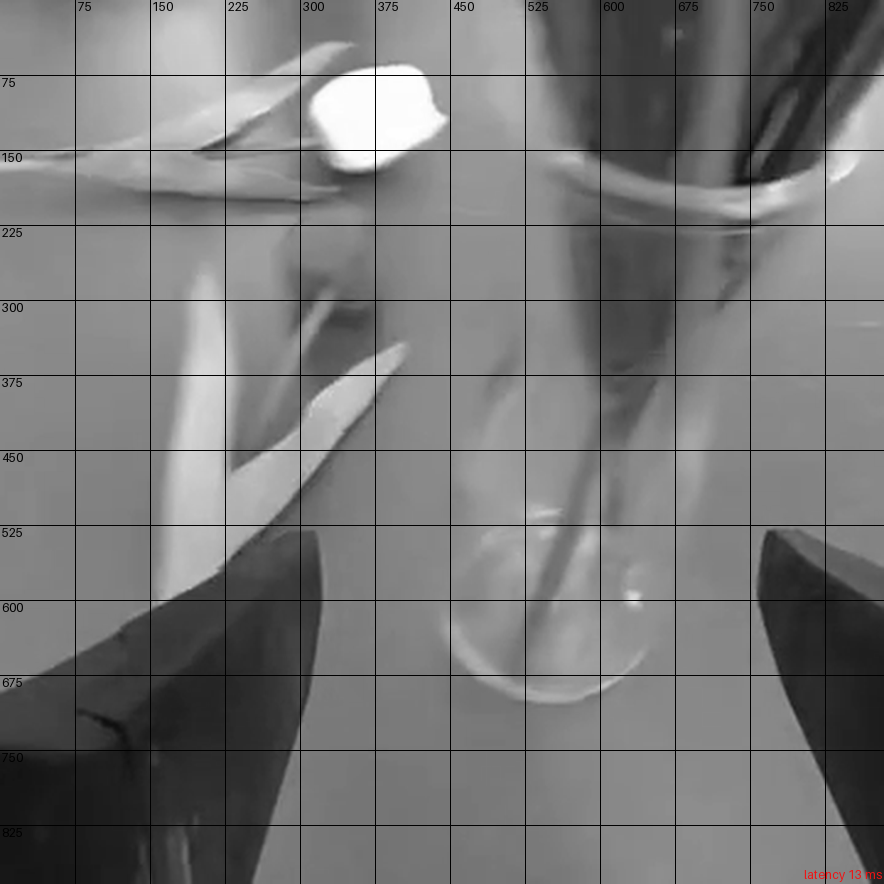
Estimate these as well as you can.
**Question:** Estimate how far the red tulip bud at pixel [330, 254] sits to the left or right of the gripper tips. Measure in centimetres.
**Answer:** 5.2 left

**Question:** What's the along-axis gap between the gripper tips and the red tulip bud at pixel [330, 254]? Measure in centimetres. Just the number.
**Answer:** 16.3

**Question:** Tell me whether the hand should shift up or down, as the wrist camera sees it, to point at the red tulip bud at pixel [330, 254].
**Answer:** up

